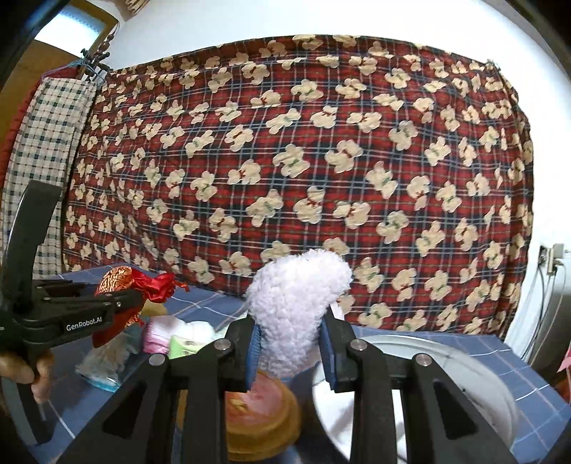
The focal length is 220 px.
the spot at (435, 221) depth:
16.7 inches
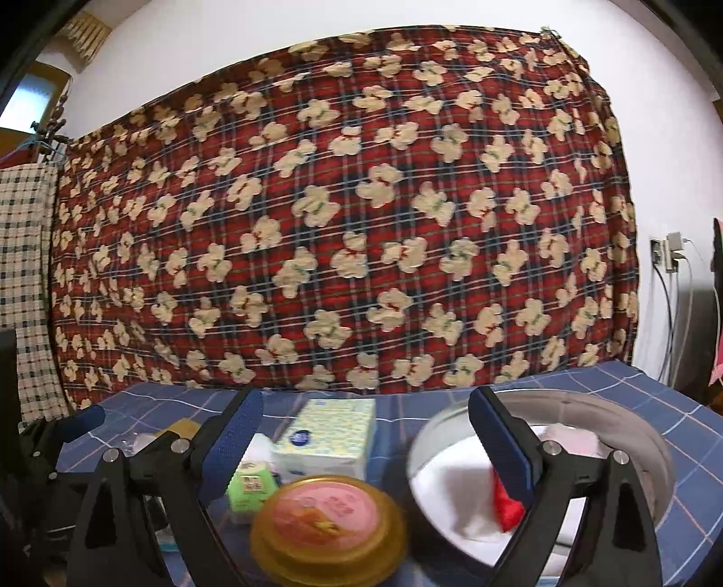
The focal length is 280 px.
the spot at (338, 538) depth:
5.3 inches
